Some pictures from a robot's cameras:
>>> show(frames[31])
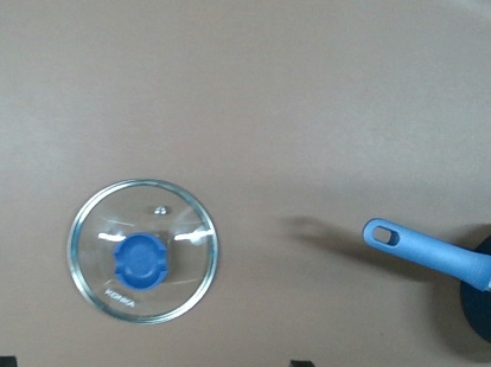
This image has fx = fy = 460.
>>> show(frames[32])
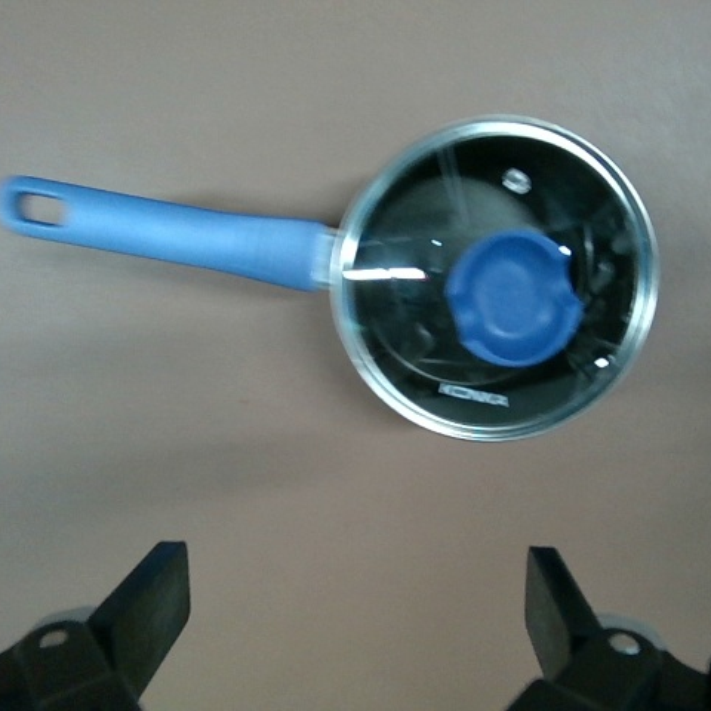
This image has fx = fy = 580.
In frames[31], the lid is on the left.
